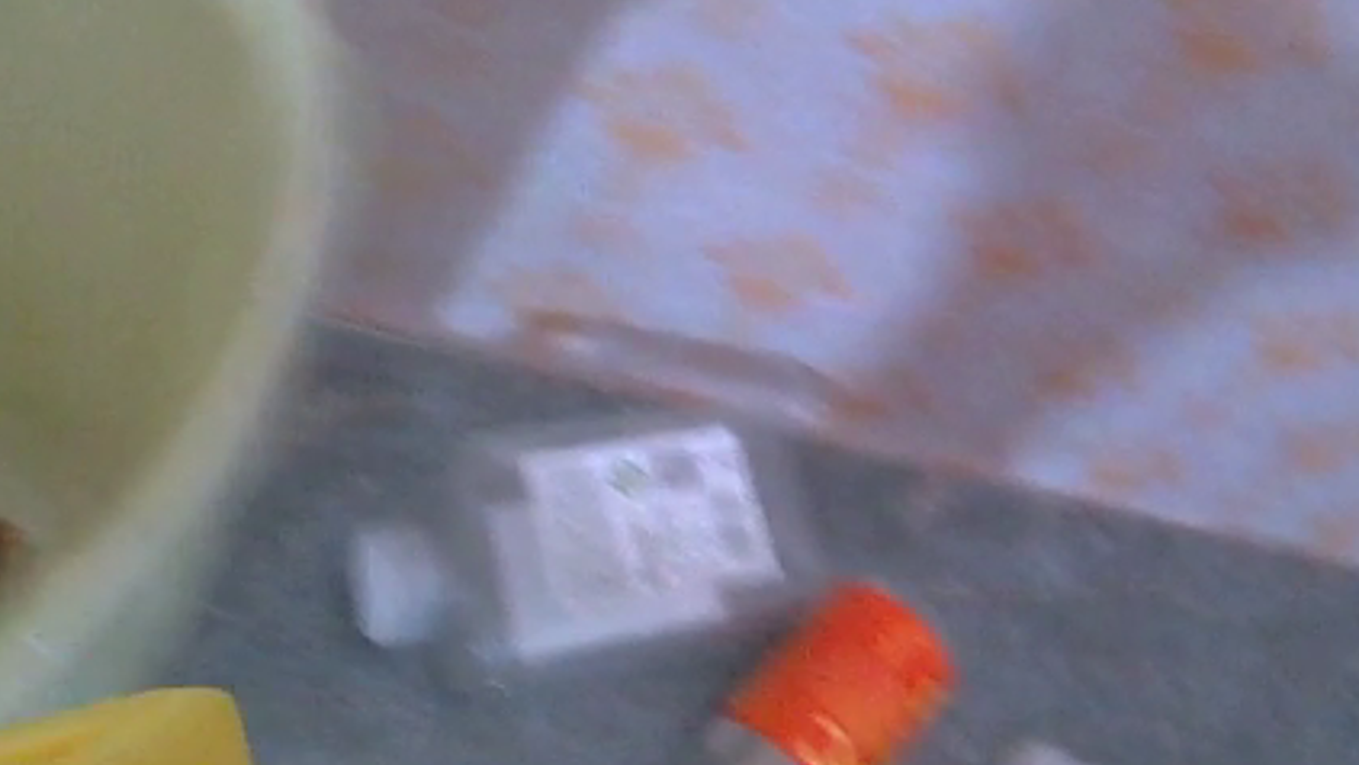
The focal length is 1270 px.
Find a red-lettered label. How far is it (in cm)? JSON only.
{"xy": [846, 695], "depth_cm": 45.6}
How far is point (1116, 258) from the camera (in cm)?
48.3
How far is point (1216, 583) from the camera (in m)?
0.65
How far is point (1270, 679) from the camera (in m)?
0.63
